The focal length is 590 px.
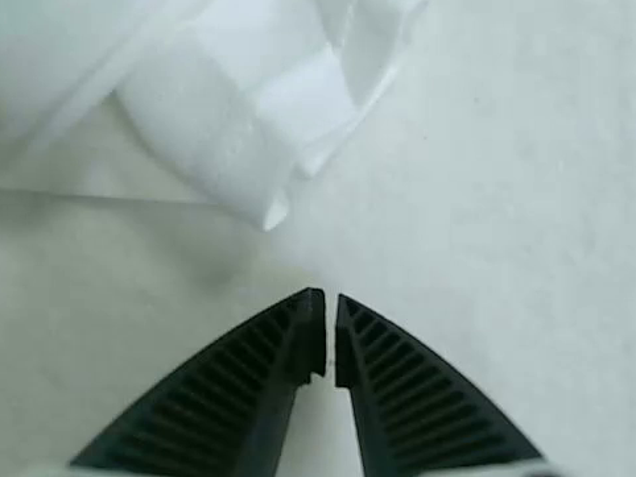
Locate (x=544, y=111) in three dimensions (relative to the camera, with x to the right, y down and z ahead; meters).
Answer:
(0.053, -0.030, 0.137)

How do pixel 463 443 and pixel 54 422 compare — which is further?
pixel 54 422

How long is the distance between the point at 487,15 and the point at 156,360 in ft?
0.368

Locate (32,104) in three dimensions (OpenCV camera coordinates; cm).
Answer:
(-6.5, -3.1, 14.1)

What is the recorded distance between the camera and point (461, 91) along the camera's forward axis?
0.139 metres

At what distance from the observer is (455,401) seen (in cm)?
9.7

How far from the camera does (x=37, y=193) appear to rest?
144 millimetres

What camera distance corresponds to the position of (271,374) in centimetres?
10.4

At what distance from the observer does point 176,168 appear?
141 mm

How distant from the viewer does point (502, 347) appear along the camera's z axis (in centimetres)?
13.2

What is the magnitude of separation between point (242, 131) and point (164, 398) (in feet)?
0.213

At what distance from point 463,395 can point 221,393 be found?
0.040 m

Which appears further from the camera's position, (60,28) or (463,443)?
(60,28)

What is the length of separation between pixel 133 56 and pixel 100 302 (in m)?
0.058

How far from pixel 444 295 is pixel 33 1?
0.116 metres

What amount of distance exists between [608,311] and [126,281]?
0.111 metres

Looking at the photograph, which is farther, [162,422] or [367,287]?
[367,287]

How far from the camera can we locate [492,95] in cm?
13.8

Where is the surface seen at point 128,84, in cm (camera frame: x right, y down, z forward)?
(-4.5, -3.6, 14.3)

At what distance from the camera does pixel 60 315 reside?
14.1 centimetres

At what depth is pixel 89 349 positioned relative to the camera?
140 millimetres
